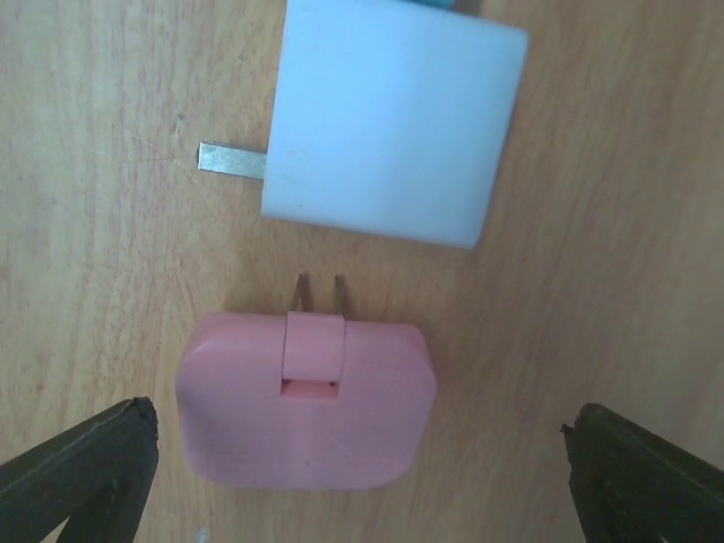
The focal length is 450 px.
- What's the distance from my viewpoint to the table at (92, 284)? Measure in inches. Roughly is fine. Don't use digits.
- Five inches
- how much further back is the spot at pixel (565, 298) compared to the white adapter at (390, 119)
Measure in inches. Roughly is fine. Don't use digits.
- Two inches
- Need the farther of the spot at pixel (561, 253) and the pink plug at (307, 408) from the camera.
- The spot at pixel (561, 253)
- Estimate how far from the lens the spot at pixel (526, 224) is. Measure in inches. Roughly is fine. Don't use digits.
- Five inches
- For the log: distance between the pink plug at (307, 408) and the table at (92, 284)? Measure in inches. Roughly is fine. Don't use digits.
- Three inches
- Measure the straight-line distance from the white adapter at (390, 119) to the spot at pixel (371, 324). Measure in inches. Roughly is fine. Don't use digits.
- Two inches
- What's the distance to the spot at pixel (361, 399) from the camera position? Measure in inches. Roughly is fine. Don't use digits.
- Four inches
